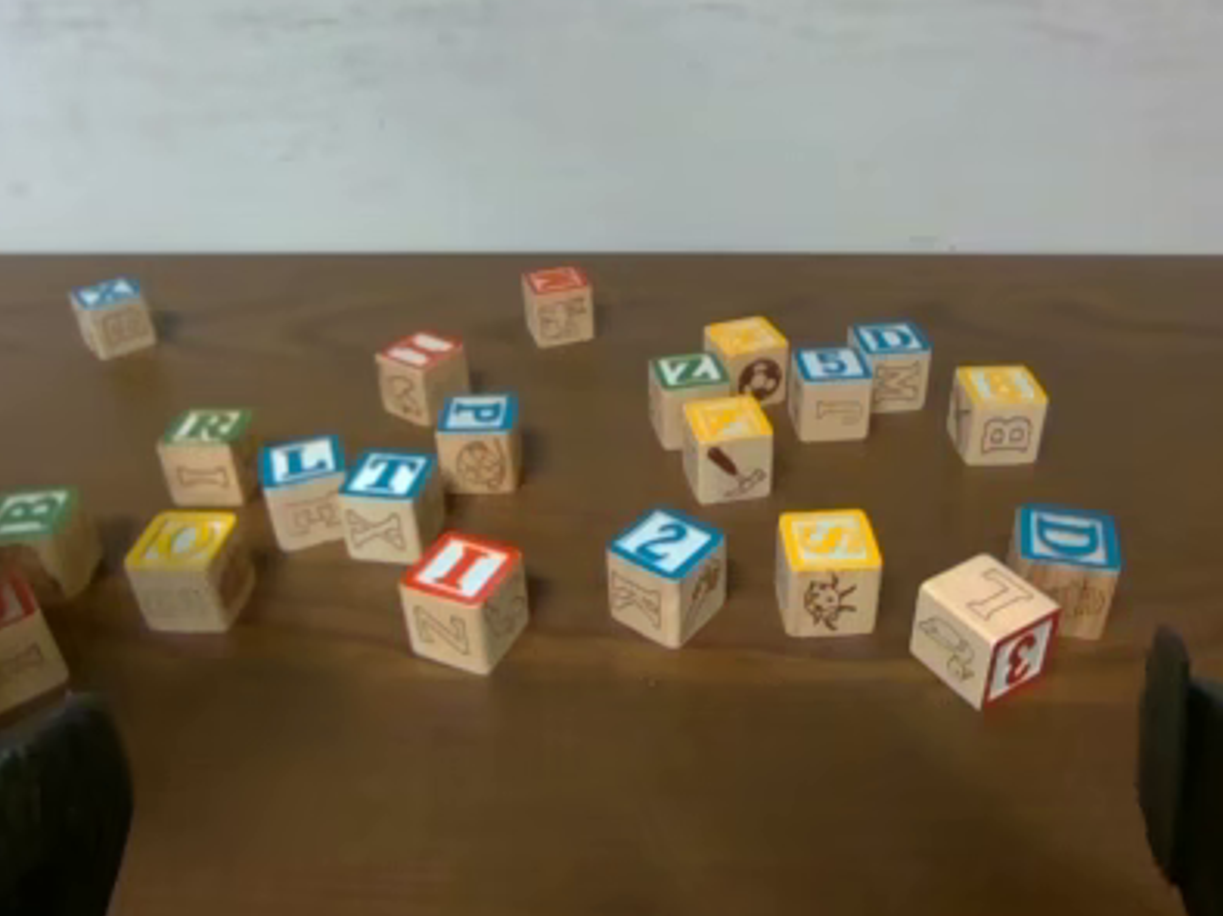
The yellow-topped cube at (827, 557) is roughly 3.2 centimeters across.
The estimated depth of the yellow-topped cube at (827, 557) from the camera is 32.1 centimeters.
